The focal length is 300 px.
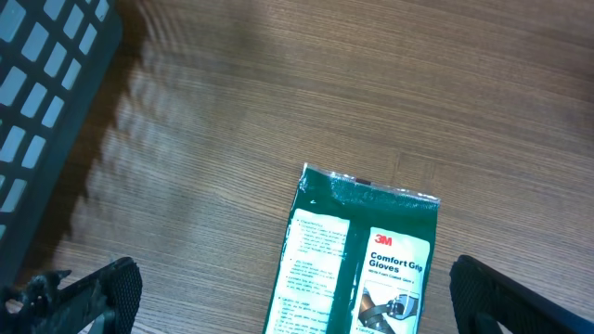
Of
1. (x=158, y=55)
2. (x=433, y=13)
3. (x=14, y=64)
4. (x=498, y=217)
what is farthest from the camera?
(x=433, y=13)

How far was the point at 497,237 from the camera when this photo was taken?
0.291 m

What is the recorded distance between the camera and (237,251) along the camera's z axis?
27.9cm

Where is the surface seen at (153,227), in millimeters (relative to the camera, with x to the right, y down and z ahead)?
(-136, 56, 281)

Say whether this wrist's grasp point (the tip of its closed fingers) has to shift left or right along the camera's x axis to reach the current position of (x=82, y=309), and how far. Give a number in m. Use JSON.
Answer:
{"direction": "left", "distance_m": 0.051}

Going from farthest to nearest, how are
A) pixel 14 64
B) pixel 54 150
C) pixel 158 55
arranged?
1. pixel 158 55
2. pixel 54 150
3. pixel 14 64

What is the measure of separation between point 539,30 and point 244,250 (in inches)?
16.38

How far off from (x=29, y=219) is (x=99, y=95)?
134mm

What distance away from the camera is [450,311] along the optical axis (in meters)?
0.273

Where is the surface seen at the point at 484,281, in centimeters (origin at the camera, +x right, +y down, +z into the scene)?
(4.9, 3.0, 7.8)

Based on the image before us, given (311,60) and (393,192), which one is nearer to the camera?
(393,192)

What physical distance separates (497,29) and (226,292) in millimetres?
412

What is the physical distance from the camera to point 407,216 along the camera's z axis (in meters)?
0.286

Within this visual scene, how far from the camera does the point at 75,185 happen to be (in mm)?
288

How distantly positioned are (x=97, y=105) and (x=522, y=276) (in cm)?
45.3

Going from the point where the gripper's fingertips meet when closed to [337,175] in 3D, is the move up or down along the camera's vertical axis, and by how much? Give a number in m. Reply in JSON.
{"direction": "up", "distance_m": 0.026}

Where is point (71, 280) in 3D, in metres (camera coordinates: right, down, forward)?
(-0.204, 0.101, 0.268)

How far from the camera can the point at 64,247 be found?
0.900 ft

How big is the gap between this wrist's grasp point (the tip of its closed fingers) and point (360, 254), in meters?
0.188

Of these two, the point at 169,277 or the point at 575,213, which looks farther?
the point at 575,213

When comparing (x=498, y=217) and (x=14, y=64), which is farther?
(x=498, y=217)

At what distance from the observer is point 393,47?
1.107 ft

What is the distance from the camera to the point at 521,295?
69 mm

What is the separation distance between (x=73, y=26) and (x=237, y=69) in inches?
5.62

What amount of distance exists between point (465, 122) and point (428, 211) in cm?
10.8

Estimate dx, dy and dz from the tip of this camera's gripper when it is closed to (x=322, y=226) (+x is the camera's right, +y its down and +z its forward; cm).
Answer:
(2.3, 2.0, 18.0)

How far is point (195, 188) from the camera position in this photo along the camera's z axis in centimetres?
29.1
